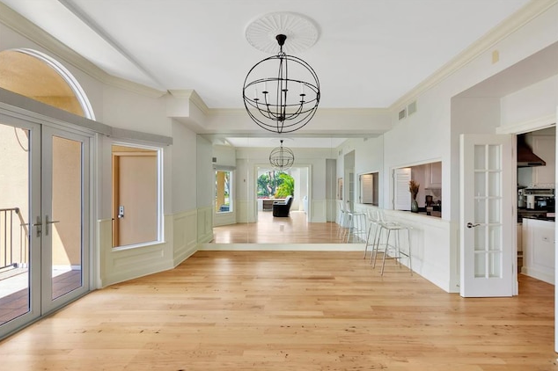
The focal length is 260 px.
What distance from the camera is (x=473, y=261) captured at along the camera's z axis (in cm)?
339

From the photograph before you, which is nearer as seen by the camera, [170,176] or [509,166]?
[509,166]

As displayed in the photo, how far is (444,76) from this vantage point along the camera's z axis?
11.8ft

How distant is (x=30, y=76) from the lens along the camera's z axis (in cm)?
287

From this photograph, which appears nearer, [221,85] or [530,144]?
[221,85]

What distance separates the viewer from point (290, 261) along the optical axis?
16.3ft

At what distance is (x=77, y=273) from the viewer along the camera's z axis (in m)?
3.44

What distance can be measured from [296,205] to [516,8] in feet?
22.0

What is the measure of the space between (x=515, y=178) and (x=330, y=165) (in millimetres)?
3560

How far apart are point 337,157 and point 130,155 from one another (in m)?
4.43

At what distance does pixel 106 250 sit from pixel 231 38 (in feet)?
10.8

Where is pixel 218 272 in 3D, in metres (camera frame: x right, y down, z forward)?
(-1.00, 1.43, 4.35)

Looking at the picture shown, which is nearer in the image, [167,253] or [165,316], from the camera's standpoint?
[165,316]

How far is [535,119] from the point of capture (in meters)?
3.02

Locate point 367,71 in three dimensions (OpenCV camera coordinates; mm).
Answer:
(1211, -1562, 3605)

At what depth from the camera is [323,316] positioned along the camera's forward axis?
9.42 feet

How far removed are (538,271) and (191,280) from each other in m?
5.32

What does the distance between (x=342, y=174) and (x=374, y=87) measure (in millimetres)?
2615

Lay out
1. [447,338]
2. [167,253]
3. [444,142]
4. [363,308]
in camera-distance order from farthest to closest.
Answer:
[167,253]
[444,142]
[363,308]
[447,338]

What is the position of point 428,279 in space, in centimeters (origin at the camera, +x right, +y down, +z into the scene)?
(227, 142, 400)

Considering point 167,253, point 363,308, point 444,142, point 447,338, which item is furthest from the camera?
point 167,253

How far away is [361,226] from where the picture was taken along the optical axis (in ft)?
19.9

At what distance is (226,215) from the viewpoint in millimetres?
6481
